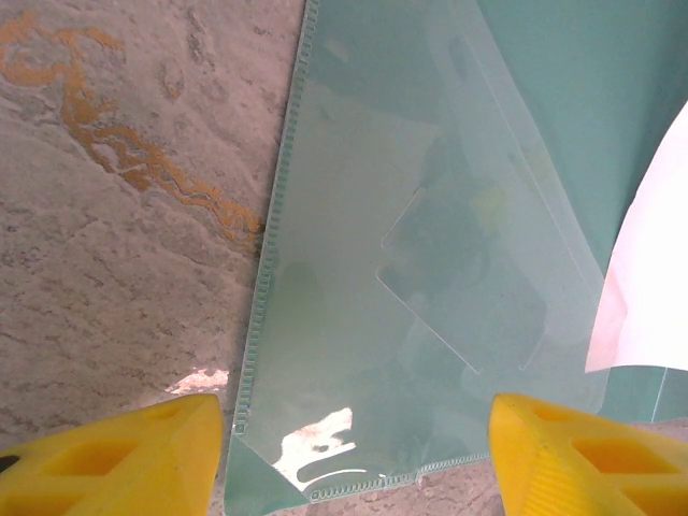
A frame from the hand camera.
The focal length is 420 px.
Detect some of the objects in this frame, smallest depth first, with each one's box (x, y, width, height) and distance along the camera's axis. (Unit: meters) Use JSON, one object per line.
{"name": "green plastic folder", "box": [226, 0, 462, 514], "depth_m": 0.134}
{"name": "white paper sheet", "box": [586, 104, 102, 267], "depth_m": 0.220}

